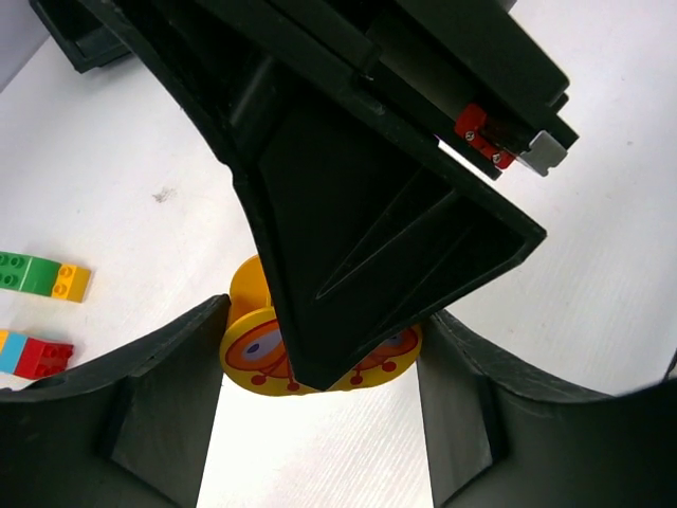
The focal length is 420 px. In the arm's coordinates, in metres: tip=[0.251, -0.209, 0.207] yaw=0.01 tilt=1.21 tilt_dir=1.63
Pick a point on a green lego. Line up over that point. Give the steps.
Green lego: at (26, 274)
Spot straight below the gripper: (319, 307)
Gap right in the image ≈ -0.282 m
Gap up in the image ≈ 0.066 m
Image right, in the arm's axes = (cos(yaw), sin(yaw)) = (cos(0.01), sin(0.01)) = (1.000, 0.010)
Image up, in the arm's axes = (-sin(yaw), cos(yaw)) = (-0.010, 1.000)
Move = gap right * image right + gap up * image up = -0.282 * (1.000, 0.010) + 0.066 * (-0.010, 1.000) = (-0.283, 0.063) m
New position = tip + move = (0.251, -0.209) + (-0.283, 0.063) = (-0.032, -0.146) m
Length of the move = sqrt((-0.283)^2 + 0.063^2) = 0.290 m
Lined up before moving (within 0.02 m)? 0.290 >= 0.02, so no
